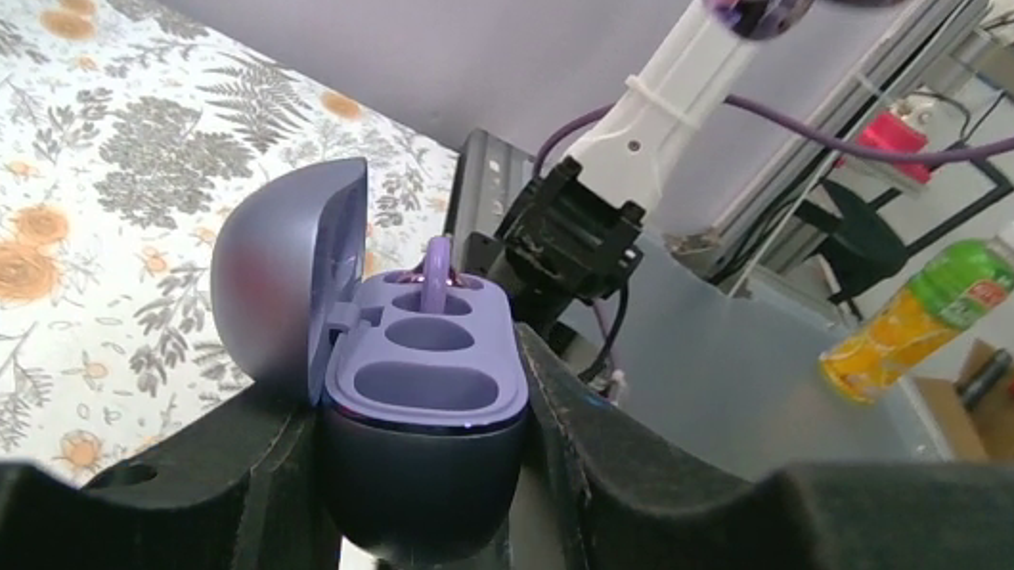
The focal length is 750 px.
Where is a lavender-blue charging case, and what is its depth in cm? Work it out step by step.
Pixel: (418, 394)
Opposite edges: (276, 181), (496, 530)
Apparent size = sqrt((496 - 276)^2 + (530 - 181)^2) = 413 px
Physical size ≈ 5.4 cm
Distance from the camera = focal length * physical size / apparent size = 750 * 5.4 / 413 = 9.8 cm
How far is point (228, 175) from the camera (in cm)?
55.3
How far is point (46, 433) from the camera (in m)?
0.345
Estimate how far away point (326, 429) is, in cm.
9.5
